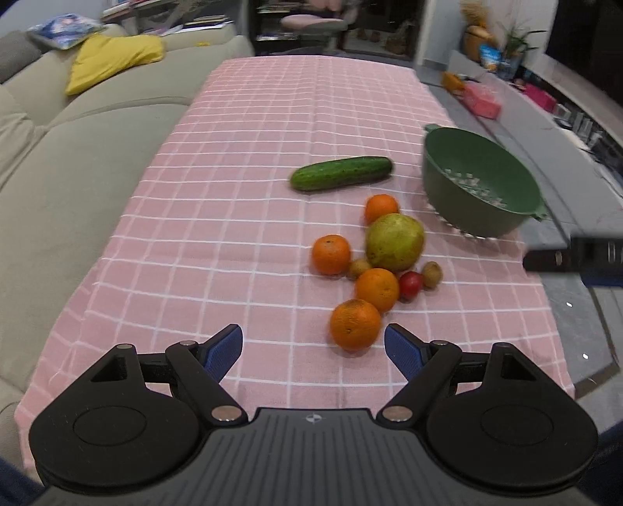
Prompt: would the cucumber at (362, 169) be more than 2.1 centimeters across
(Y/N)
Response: Y

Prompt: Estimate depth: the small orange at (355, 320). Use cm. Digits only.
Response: 24.5

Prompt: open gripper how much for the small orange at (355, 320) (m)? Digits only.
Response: 0.046

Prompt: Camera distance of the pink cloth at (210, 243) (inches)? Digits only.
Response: 13.3

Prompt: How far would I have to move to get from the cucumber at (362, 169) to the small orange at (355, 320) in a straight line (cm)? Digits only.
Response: 23.3

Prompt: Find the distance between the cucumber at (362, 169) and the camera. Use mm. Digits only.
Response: 391

